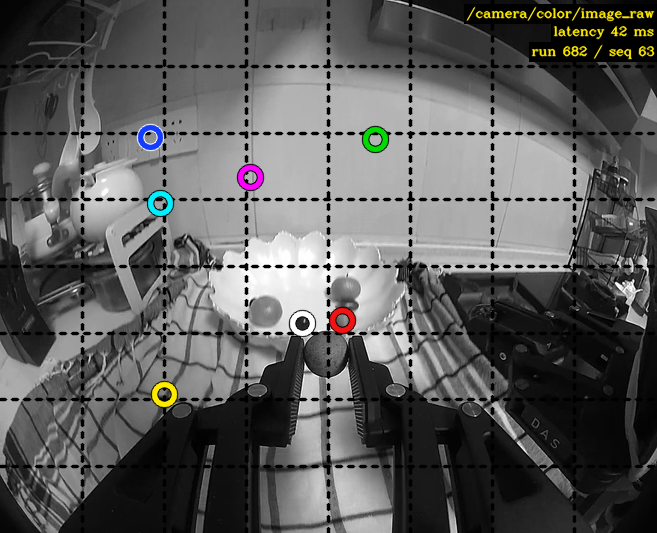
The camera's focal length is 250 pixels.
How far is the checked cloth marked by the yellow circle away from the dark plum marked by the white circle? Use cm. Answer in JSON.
{"result_cm": 20.8}

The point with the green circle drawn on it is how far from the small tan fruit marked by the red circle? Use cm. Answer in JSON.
{"result_cm": 33.3}

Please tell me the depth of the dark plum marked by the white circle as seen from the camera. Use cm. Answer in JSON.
{"result_cm": 33.2}

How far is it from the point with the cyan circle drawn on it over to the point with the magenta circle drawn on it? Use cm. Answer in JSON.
{"result_cm": 18.4}

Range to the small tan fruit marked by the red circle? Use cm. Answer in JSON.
{"result_cm": 34.5}

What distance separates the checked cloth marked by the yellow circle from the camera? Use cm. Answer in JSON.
{"result_cm": 24.1}

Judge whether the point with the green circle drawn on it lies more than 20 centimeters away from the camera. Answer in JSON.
{"result": true}

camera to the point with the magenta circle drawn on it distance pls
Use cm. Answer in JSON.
{"result_cm": 43.6}

